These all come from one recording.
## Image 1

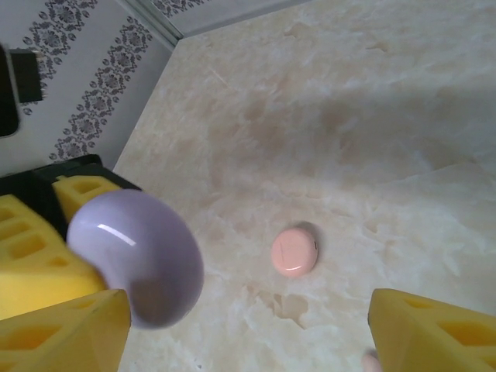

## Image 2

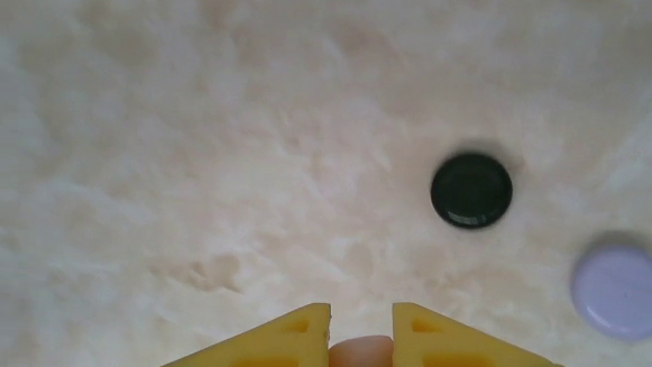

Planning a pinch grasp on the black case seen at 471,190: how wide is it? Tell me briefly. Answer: Something like 1.9 in.
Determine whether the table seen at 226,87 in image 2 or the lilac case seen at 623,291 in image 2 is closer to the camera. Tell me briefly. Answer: That would be the lilac case.
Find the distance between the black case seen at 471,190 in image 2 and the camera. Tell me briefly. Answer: Its depth is about 10.4 in.
